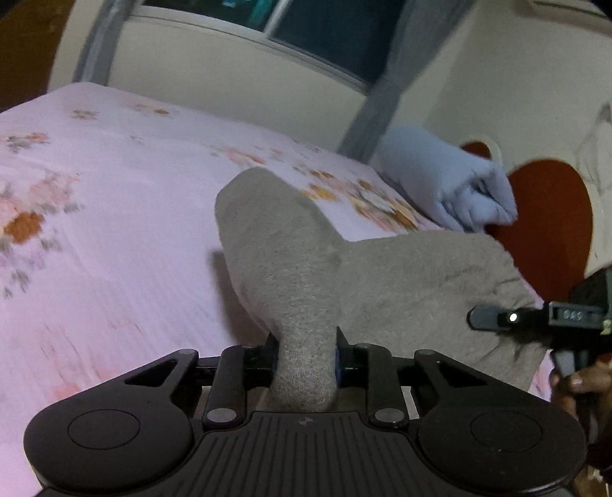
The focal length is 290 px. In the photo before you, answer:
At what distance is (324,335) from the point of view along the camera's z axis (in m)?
0.112

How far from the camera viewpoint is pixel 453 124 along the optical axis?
59.63 inches

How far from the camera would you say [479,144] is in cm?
125.9

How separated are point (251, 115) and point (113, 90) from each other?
0.818 metres

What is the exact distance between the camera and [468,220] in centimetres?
100.3

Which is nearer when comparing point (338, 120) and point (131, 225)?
point (131, 225)

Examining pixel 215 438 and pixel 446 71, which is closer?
pixel 215 438

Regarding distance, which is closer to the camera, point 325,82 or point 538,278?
point 538,278

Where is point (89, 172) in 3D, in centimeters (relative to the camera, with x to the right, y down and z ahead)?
(-33.5, -14.4, 33.4)

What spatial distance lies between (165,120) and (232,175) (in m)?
0.404

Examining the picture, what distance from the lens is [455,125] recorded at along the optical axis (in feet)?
4.900

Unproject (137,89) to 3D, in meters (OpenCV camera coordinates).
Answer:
(-0.912, -0.957, 1.141)

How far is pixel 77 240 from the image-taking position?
23.7 centimetres

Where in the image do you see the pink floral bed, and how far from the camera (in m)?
[115,244], 0.259 m

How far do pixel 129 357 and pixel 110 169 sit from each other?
34.8cm

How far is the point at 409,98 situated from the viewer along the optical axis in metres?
1.613

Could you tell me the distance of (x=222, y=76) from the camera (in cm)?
126.6

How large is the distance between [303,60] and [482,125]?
1.115 meters
